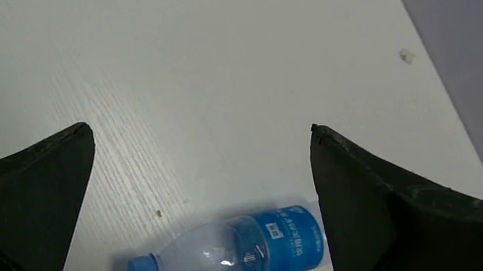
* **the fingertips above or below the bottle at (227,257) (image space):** above
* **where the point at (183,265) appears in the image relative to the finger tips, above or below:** below
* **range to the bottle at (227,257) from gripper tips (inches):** 10.6
